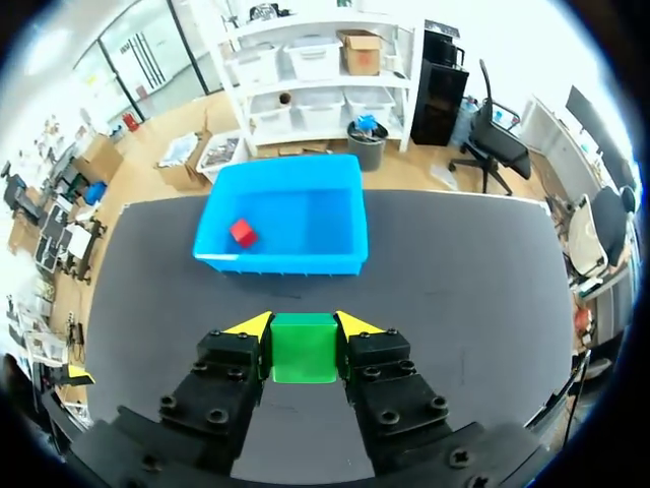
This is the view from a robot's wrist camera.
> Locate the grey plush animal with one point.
No grey plush animal in view.
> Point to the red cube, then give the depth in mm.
(243, 233), 309 mm
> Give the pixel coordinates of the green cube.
(303, 349)
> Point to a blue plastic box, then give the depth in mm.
(279, 260), 243 mm
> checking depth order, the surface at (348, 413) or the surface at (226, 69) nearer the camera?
surface at (348, 413)
